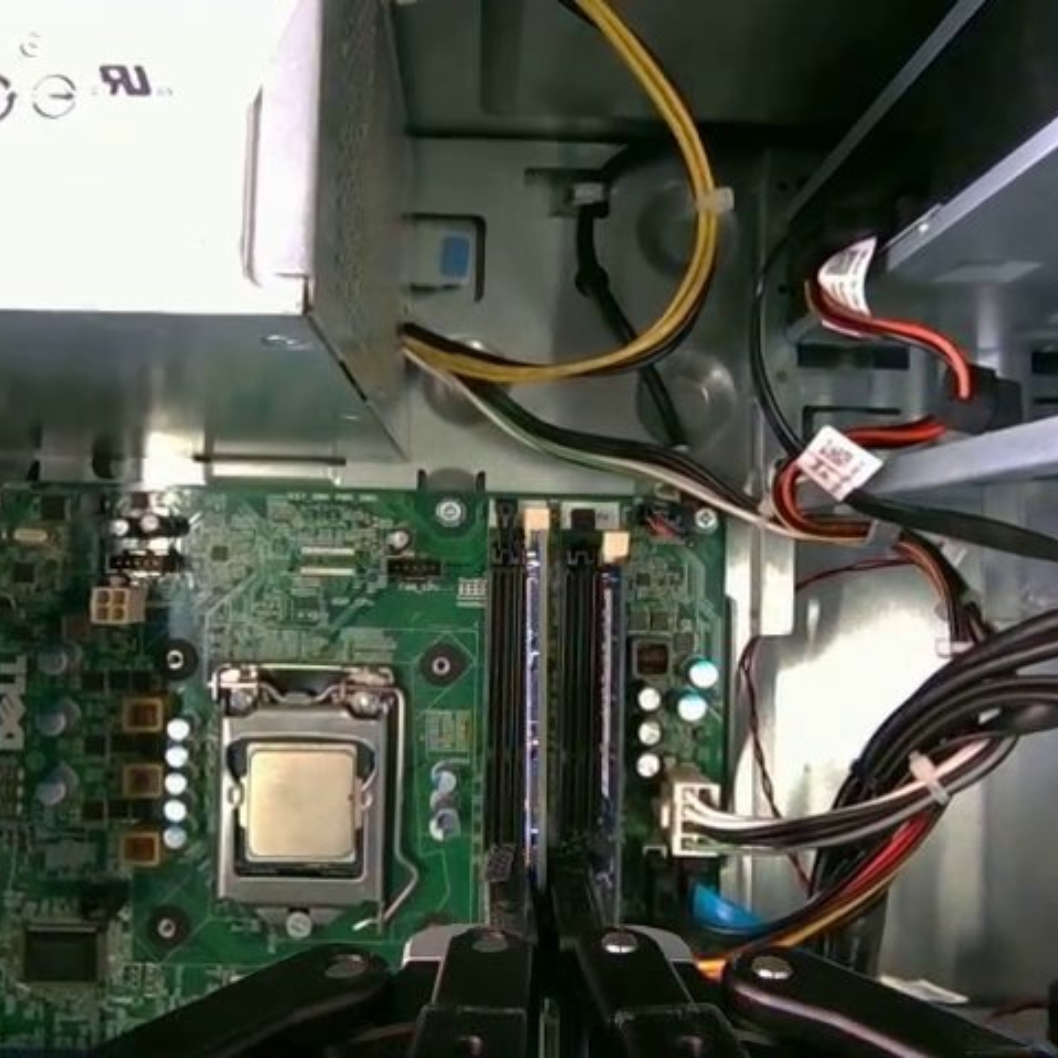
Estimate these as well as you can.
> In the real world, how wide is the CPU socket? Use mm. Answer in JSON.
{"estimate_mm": 48}
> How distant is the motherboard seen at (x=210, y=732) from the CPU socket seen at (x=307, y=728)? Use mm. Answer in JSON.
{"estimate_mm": 28}
